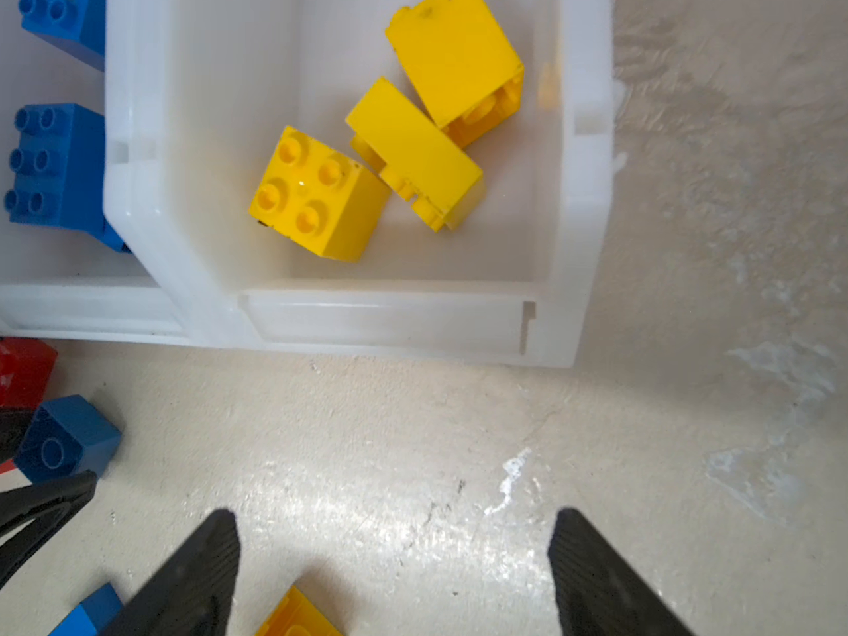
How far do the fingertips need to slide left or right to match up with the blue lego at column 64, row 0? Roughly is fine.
left: 13 cm
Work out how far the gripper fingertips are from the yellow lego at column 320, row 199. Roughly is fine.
~10 cm
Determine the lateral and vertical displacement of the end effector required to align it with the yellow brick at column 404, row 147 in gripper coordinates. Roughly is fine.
right: 1 cm and up: 6 cm
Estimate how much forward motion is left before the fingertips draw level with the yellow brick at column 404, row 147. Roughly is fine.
~9 cm
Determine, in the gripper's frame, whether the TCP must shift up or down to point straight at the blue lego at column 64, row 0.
up
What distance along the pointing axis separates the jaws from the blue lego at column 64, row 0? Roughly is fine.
~14 cm
